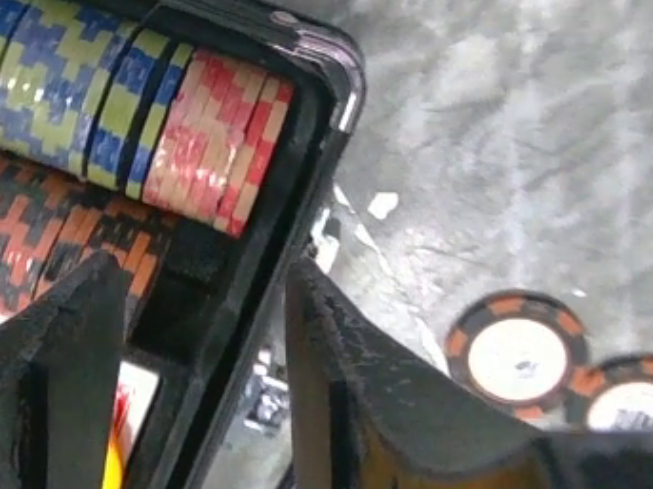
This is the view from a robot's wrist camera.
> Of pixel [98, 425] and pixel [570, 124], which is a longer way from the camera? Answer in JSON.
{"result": "pixel [570, 124]"}
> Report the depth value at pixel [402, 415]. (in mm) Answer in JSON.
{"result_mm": 79}
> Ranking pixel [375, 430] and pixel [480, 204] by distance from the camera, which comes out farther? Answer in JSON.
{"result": "pixel [480, 204]"}
